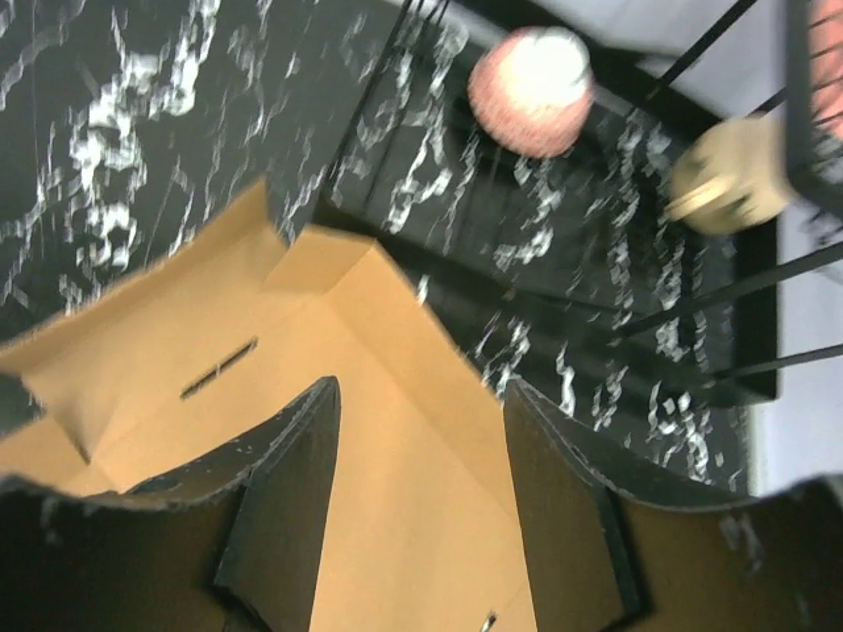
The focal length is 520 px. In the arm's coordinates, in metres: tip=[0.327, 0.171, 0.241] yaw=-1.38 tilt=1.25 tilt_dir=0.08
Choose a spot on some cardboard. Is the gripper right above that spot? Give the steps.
Cardboard: pixel (198, 348)
Where the gripper would land: (319, 461)
Gap right in the picture ≈ -0.086 m
Gap up in the picture ≈ 0.071 m
Picture right, in the arm's axes = (cos(yaw), sin(yaw)) = (cos(-1.38), sin(-1.38)) = (0.190, -0.982)
Picture up, in the arm's axes = (-sin(yaw), cos(yaw)) = (0.982, 0.190)
Move = gap right * picture right + gap up * picture up = -0.086 * (0.190, -0.982) + 0.071 * (0.982, 0.190) = (0.053, 0.098) m
Target = tip + move = (0.327, 0.171) + (0.053, 0.098) = (0.380, 0.269) m
Length of the move = sqrt(0.053^2 + 0.098^2) = 0.111 m
Lined up (within 0.02 m)? 0.111 >= 0.02, so no
